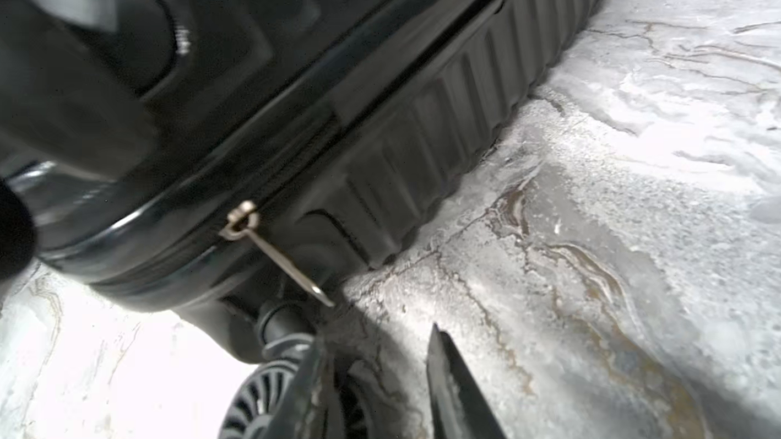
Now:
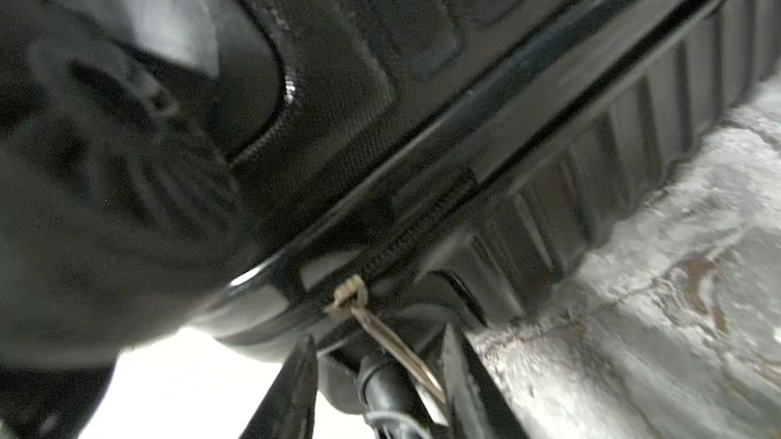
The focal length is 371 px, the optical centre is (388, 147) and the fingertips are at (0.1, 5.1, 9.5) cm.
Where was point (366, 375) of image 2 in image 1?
[265, 319]
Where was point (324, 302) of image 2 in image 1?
[219, 224]
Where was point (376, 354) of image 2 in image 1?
[272, 300]
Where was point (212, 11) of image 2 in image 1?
out of view
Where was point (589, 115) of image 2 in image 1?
[426, 77]
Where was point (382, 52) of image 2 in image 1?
[259, 17]
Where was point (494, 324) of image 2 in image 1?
[375, 264]
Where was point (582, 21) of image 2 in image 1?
[409, 3]
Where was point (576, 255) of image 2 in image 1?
[433, 200]
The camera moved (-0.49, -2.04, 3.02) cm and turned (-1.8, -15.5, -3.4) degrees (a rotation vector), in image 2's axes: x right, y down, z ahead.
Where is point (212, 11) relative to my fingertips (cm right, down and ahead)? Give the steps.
In image 1: out of view, so can't triangulate
Depth by eye ~ 7.6 cm
Right of the camera ~ -3.6 cm
Down from the camera ~ -2.6 cm
Offset = (right, down, depth) - fingertips = (-3.6, -2.6, 7.6) - (0.1, 5.1, 9.5) = (-3.7, -7.7, -1.9) cm
Between the fingers? no
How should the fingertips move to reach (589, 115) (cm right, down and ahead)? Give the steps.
In image 1: (426, 77)
Lens distortion: small
Corrected for the turn = (426, 77) rotated by (1.8, 15.5, 3.4) degrees = (539, 65)
Disparity in x = 539 - 589 = -50 px
Pixels from centre = 539 - 388 = 151 px
Depth = (focal length * move right - pixels from centre * move ahead) / disparity = (371 * (-0.49) - 151 * 3.02) / (-50) = (-181.79 - 456.02) / (-50) = -637.81 / (-50) = 12.8 cm
Right of the camera = (x - centre x) * depth / focal length = (589 - 388) * 12.8 / 371 = 6.9 cm
Down from the camera = (y - centre y) * depth / focal length = (115 - 147) * 12.8 / 371 = -1.1 cm
Offset = (right, down, depth) - fingertips = (6.9, -1.1, 12.8) - (0.1, 5.1, 9.5) = (6.8, -6.2, 3.3) cm
Between the fingers? no
